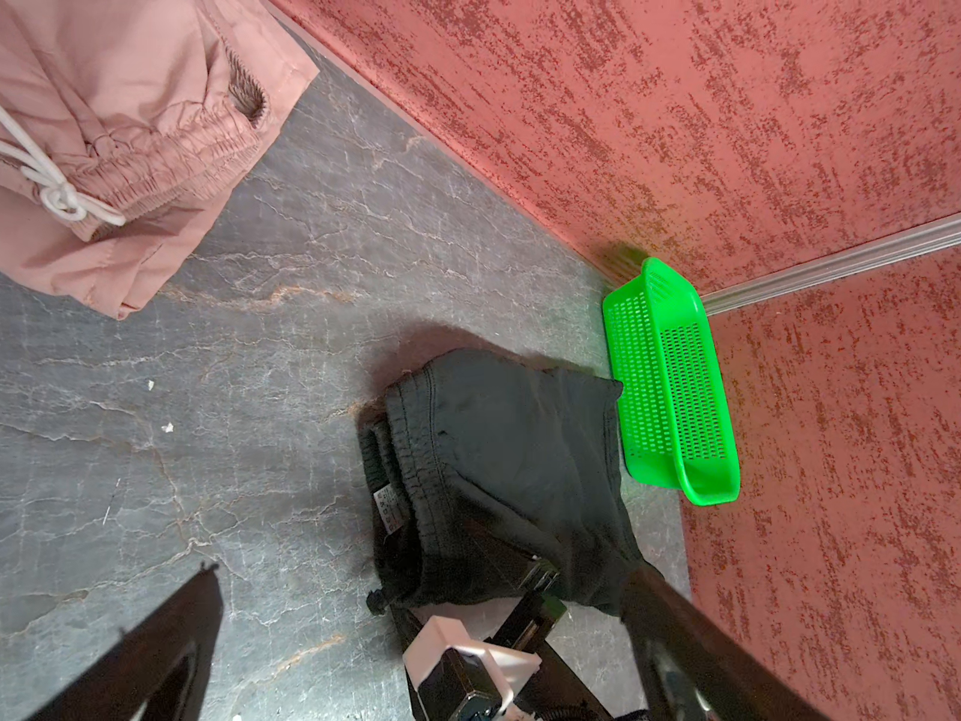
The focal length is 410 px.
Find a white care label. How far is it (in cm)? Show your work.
Pixel: (388, 499)
Edge pixels: (383, 487), (400, 527)
Span in the image = sqrt((400 - 383)**2 + (527 - 487)**2) = 43 px
Real span ~ 3.6 cm
Distance = focal length * real span / span in the image = 410 * 3.6 / 43 = 34.3 cm
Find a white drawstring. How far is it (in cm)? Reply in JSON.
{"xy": [63, 201], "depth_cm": 22.5}
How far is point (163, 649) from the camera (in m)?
0.074
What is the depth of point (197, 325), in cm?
29.9
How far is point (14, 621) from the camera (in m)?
0.210
